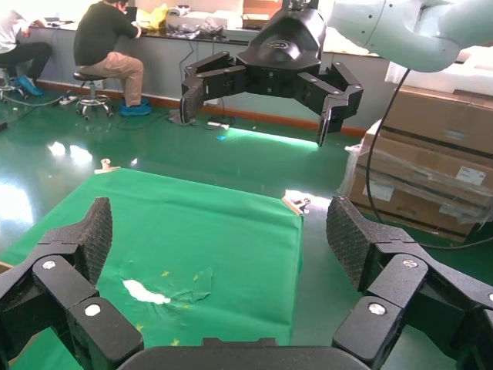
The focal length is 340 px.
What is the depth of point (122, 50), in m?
3.578
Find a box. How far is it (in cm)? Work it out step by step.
Location: (464, 126)
Edge pixels: (452, 156), (468, 94)
Span in the image = sqrt((468 - 452)^2 + (156 - 94)^2) = 64 px
Real span: about 31.2 cm
Depth = focal length * real span / span in the image = 340 * 31.2 / 64 = 165.8 cm
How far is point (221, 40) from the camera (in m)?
3.336
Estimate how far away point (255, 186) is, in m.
2.374
